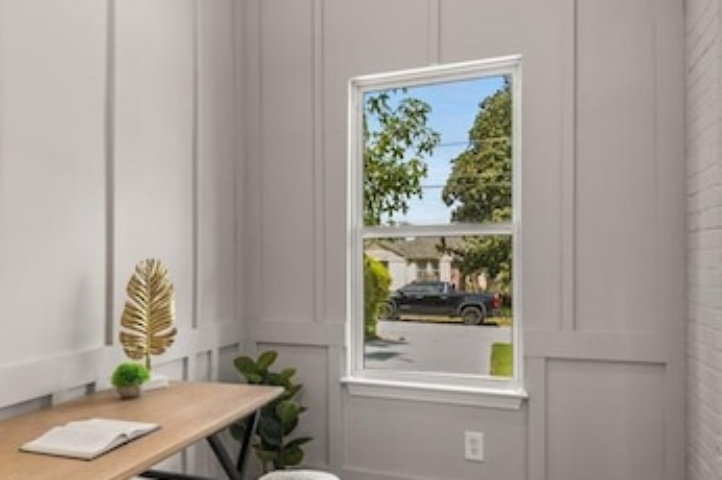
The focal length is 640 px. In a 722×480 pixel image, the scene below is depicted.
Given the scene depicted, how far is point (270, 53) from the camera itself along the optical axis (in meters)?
3.24

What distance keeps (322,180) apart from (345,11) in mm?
816

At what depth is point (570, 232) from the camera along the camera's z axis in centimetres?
287

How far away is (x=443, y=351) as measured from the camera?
307cm

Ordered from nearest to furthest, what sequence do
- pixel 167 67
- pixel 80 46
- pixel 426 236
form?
pixel 80 46 → pixel 167 67 → pixel 426 236

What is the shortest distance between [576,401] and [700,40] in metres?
1.46

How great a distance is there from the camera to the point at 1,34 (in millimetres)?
1728

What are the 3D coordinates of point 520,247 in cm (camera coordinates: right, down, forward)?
(68, 4, 296)

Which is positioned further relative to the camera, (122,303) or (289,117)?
(289,117)

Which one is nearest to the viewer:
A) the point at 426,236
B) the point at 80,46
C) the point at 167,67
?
the point at 80,46

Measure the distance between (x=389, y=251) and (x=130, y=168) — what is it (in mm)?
1352

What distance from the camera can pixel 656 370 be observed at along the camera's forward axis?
278 cm

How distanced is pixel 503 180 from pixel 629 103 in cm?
56

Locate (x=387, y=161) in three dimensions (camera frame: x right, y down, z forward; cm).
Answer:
(11, -37, 318)

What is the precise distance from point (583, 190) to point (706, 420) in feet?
3.22

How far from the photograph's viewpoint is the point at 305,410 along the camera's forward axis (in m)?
3.12

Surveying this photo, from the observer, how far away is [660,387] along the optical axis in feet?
9.08

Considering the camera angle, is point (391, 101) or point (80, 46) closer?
point (80, 46)

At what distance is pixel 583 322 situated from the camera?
2.85 metres

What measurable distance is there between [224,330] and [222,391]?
0.92 metres

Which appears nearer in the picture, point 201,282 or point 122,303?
point 122,303

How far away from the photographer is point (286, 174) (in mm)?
3198

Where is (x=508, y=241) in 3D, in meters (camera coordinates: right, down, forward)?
(0.64, 0.01, 3.02)
